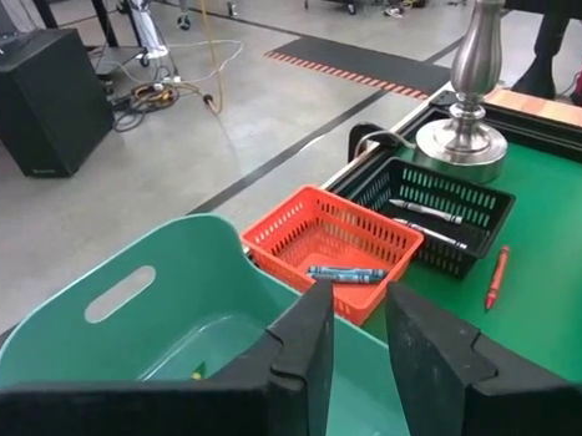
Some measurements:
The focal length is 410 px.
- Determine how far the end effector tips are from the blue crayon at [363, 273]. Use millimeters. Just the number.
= 319
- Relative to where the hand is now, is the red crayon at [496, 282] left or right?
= right
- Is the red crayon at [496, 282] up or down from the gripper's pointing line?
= down
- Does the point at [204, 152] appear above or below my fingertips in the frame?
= above
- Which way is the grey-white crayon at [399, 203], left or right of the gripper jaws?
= right
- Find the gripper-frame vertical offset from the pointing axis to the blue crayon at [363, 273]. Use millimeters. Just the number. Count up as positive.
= -135
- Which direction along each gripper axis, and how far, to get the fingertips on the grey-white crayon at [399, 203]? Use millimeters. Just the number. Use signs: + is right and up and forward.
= [84, -90, 395]
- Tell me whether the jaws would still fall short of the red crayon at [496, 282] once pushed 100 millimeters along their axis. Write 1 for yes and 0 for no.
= 1
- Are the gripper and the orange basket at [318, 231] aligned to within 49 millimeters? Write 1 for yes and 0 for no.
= 0
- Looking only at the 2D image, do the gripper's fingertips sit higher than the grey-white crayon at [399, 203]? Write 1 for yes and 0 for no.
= 0
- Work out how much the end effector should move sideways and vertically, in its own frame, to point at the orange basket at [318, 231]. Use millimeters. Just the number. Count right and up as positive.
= [-18, -113]
